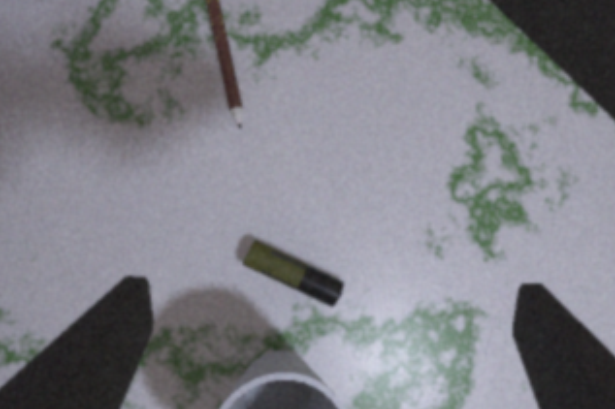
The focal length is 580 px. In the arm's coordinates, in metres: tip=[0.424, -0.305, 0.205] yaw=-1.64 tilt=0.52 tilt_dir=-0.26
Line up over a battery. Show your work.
Battery: pixel (293, 274)
Where the gripper would land: (296, 267)
Error right in the image ≈ -0.001 m
Error up in the image ≈ -0.004 m
Image right, in the arm's axes = (cos(yaw), sin(yaw)) = (cos(-1.64), sin(-1.64)) = (-0.069, -0.998)
Image up, in the arm's axes = (-sin(yaw), cos(yaw)) = (0.998, -0.069)
Move = error right * image right + error up * image up = -0.001 * (-0.069, -0.998) + (-0.004) * (0.998, -0.069) = (-0.004, 0.001) m
New position = tip + move = (0.424, -0.305) + (-0.004, 0.001) = (0.420, -0.304) m
Length of the move = sqrt((-0.004)^2 + 0.001^2) = 0.004 m
Lined up before the move (within 0.02 m)? 0.004 < 0.02, so yes
